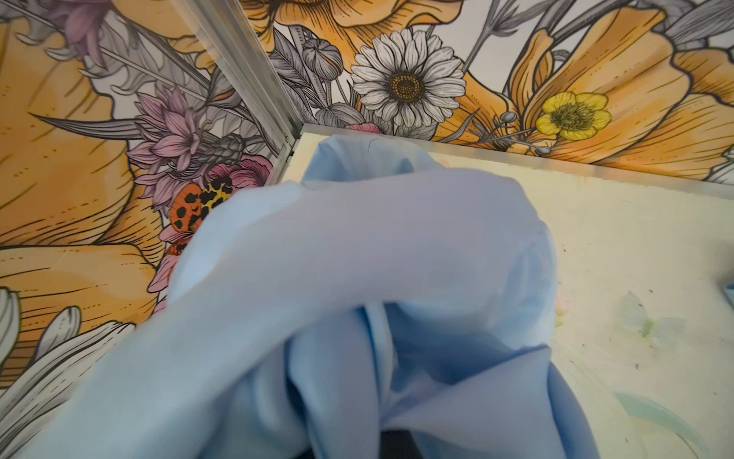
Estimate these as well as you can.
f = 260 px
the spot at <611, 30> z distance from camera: 18.8 centimetres
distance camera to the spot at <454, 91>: 27.6 centimetres
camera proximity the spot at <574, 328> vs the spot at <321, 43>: the spot at <574, 328>
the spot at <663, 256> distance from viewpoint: 23.1 centimetres
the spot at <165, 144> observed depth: 26.5 centimetres
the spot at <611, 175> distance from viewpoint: 27.1 centimetres
